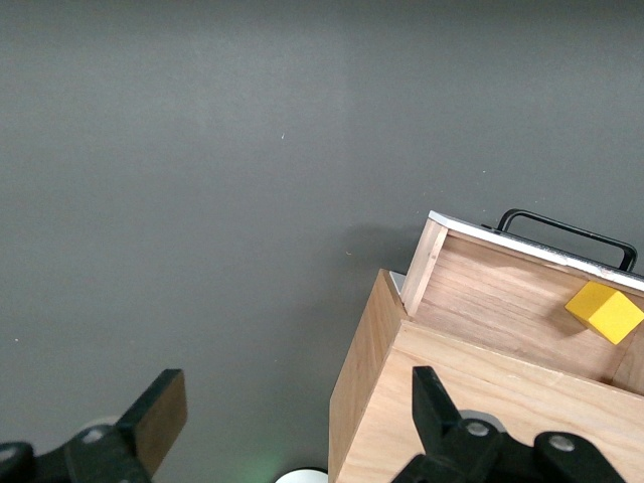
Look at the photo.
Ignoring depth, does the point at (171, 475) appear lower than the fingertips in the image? yes
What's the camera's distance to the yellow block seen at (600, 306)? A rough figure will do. approximately 44 cm
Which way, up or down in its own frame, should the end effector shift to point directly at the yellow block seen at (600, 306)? down
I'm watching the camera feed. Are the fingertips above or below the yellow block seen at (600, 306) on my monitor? below
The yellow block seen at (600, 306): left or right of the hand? right
